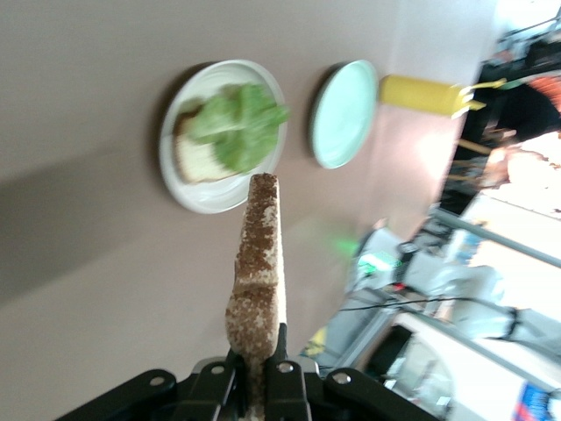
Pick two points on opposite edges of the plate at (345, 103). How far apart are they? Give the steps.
Real size ≈ 20.2 cm
Edge pixels: (328, 168), (357, 61)
Apparent size = √((357 - 328)² + (168 - 61)²) = 111 px
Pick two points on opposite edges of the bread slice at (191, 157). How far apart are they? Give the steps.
Real size ≈ 4.9 cm
Edge pixels: (177, 168), (210, 144)
Apparent size = √((210 - 177)² + (168 - 144)²) = 41 px
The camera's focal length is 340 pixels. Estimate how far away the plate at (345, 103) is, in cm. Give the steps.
Depth = focal length × real size / apparent size = 340 × 20.2 / 111 = 61.9 cm
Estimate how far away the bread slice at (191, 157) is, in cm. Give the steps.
Depth = focal length × real size / apparent size = 340 × 4.9 / 41 = 40.6 cm
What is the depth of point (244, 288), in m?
0.13
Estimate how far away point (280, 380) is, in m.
0.11
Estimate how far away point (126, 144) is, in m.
0.37
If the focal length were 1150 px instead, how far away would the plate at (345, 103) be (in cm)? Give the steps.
Depth = focal length × real size / apparent size = 1150 × 20.2 / 111 = 209.3 cm
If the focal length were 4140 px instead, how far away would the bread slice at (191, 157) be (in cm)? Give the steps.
Depth = focal length × real size / apparent size = 4140 × 4.9 / 41 = 494.8 cm
